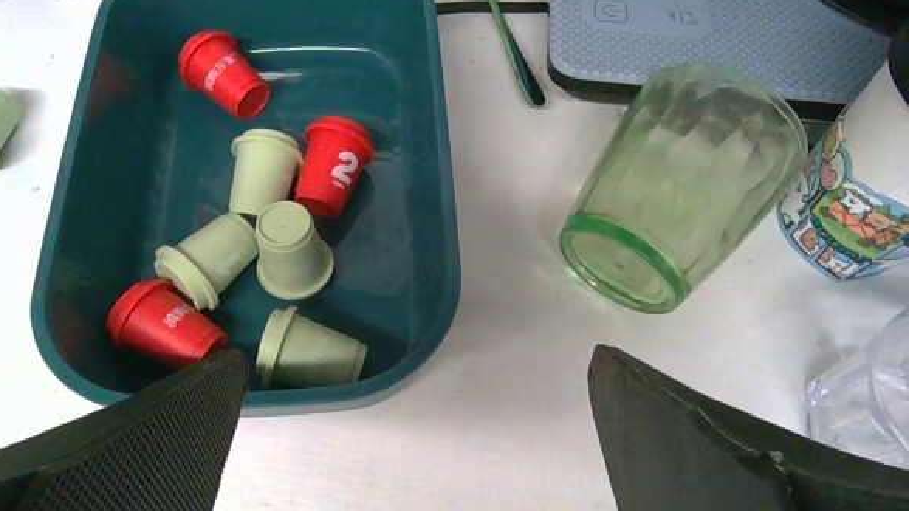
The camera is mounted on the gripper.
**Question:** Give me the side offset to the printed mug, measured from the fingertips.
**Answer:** Right 201 mm

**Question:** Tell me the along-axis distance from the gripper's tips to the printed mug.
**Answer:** About 125 mm

